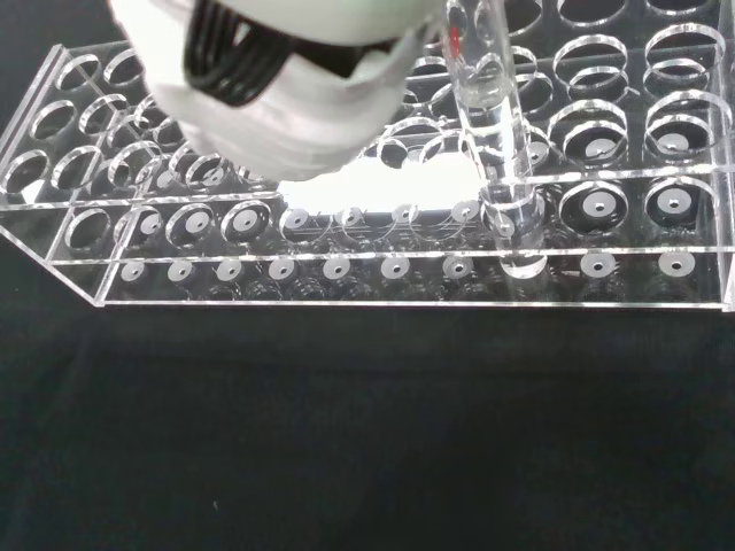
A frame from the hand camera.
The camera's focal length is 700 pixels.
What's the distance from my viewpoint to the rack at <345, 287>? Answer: The rack at <345, 287> sits about 266 millimeters away.
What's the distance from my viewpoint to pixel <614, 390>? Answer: Pixel <614, 390> sits about 216 millimeters away.
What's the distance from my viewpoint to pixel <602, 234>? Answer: Pixel <602, 234> sits about 209 millimeters away.
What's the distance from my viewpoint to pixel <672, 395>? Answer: Pixel <672, 395> sits about 210 millimeters away.
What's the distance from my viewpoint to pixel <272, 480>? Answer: Pixel <272, 480> sits about 235 millimeters away.
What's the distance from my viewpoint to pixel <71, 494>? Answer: Pixel <71, 494> sits about 256 millimeters away.
